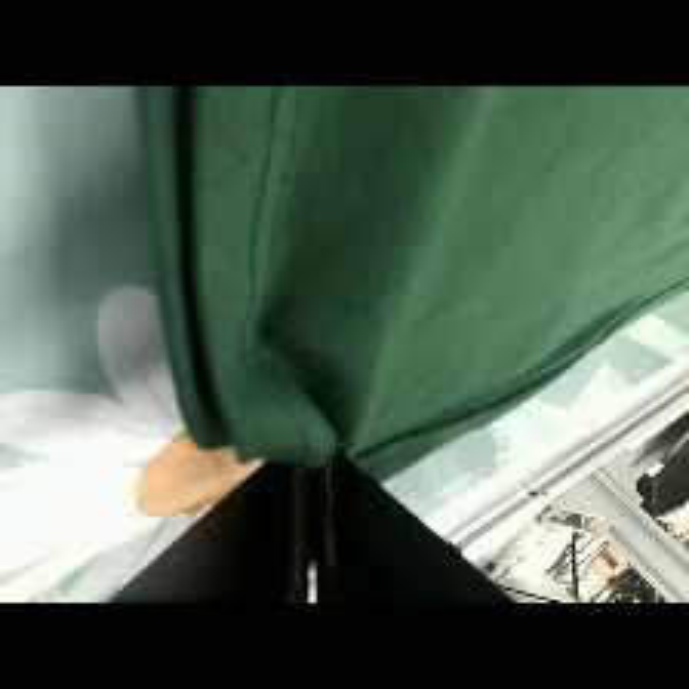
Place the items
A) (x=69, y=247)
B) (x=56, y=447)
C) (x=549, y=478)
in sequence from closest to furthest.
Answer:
(x=69, y=247)
(x=56, y=447)
(x=549, y=478)

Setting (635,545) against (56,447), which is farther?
(635,545)

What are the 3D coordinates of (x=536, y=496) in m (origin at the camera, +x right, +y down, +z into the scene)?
(0.124, 0.081, 0.426)

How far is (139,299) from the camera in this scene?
0.116 m

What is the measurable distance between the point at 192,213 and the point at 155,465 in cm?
6.5

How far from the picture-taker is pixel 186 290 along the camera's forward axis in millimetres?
116

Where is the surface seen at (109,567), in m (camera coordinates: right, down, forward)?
(-0.049, 0.049, 0.172)

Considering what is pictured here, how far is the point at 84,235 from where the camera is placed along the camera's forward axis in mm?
102

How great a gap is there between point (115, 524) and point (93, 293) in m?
0.068

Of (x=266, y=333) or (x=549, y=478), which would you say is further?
(x=549, y=478)

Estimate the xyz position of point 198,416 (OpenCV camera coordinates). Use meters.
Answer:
(-0.023, 0.011, 0.140)

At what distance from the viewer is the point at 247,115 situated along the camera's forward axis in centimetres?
9.8

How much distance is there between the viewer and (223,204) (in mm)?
106

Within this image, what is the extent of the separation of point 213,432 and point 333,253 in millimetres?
43

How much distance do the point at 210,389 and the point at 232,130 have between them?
0.170ft

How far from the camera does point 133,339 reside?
12.2 cm

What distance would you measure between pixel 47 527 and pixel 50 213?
0.076 m

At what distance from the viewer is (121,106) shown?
91 millimetres

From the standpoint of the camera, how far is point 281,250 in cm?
12.8

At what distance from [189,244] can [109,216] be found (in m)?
0.013

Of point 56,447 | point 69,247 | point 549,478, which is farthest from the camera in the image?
point 549,478

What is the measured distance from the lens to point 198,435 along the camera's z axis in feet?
0.476
